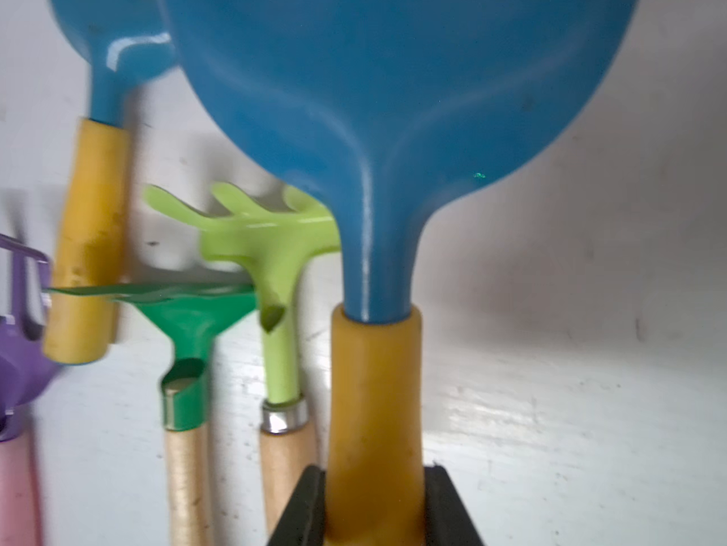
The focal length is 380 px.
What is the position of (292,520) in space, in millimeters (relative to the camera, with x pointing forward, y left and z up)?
(75, 14, -45)

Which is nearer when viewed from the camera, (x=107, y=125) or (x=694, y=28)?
(x=694, y=28)

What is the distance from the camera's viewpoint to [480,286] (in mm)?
146

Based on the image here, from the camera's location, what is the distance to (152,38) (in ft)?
0.479

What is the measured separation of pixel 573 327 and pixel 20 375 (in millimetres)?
266

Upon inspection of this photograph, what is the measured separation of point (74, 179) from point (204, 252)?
59 mm

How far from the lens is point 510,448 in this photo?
0.152 m

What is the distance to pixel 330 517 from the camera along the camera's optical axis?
71 mm

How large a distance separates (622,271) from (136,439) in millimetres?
233

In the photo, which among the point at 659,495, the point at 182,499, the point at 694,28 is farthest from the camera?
the point at 182,499

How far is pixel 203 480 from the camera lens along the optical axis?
175 mm

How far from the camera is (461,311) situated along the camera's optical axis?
14.9 cm

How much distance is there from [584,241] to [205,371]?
16.3 centimetres

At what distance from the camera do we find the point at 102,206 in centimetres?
16.2

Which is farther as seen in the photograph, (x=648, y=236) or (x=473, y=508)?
(x=473, y=508)

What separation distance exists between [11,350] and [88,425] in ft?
0.175

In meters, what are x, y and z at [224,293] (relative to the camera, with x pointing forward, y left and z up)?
(0.163, 0.059, -0.008)

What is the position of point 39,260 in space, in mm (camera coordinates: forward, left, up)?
(193, 163, 6)

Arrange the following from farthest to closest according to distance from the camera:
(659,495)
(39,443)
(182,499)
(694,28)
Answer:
1. (39,443)
2. (182,499)
3. (659,495)
4. (694,28)

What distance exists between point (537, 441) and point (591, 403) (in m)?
0.024

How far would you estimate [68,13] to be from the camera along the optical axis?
15.0 cm

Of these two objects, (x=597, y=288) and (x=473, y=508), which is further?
(x=473, y=508)

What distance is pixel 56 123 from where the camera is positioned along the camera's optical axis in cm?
18.1
